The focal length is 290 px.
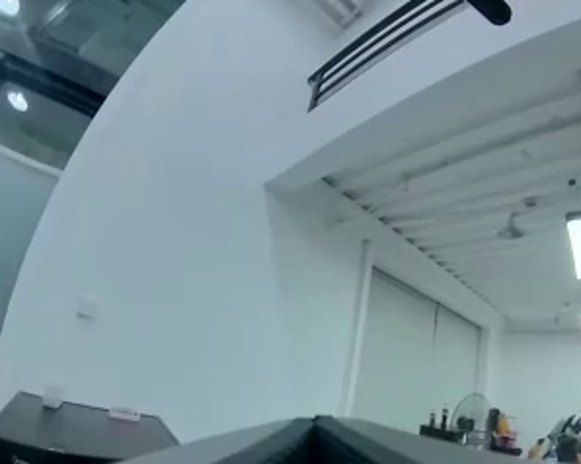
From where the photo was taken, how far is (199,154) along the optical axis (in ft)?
5.808

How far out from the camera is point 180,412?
134.1 cm

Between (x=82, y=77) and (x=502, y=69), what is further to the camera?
(x=82, y=77)

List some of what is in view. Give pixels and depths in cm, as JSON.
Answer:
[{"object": "dark cabinet", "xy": [67, 433], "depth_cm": 59.0}]

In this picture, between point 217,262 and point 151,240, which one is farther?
point 217,262

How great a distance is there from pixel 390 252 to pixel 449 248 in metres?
0.665

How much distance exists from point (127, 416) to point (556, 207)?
2677mm

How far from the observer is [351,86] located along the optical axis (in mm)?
1564

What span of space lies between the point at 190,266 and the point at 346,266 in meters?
1.274

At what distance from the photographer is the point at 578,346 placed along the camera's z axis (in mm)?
3543

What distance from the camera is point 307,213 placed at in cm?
220.5

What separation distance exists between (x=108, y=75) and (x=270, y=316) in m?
1.915

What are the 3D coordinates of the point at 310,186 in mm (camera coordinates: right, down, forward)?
(149, -340, 2174)

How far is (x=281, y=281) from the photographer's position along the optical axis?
193.3cm

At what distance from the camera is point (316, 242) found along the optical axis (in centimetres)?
220.5

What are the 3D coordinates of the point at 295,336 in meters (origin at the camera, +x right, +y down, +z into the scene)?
(0.028, 0.704, 1.900)

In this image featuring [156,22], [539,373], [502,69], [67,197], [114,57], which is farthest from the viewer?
[539,373]

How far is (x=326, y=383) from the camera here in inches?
77.35
